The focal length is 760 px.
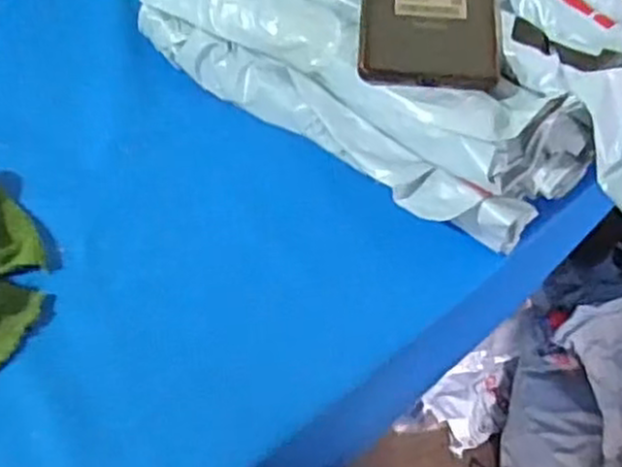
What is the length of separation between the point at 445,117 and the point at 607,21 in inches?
4.76

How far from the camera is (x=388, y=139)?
16.89 inches

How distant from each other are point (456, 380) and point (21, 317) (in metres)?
0.688

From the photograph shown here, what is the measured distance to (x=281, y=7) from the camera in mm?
448

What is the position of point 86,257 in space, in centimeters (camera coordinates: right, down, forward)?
(-12.4, 1.3, 41.3)

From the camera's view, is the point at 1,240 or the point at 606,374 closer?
the point at 1,240

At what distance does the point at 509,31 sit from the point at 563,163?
0.080 meters

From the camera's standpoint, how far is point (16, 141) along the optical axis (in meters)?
0.443

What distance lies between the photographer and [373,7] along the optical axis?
43.1cm

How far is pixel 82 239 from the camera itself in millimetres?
418

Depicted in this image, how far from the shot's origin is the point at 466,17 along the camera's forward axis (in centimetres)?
42.7

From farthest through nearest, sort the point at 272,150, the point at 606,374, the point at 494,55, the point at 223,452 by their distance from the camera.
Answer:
the point at 606,374
the point at 272,150
the point at 494,55
the point at 223,452

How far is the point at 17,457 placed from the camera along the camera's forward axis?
14.12 inches

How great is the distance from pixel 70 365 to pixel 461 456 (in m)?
0.734

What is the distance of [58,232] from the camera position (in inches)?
16.38

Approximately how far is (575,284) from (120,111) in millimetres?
696

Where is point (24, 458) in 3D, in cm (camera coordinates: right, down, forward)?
(-13.6, 10.7, 35.9)

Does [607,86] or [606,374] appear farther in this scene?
[606,374]

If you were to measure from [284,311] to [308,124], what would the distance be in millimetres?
115

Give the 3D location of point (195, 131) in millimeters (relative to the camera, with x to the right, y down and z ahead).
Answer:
(-72, -63, 463)

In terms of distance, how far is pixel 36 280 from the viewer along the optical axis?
398 millimetres

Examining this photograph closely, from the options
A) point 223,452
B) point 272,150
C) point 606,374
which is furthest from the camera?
point 606,374

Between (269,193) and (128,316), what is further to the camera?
(269,193)
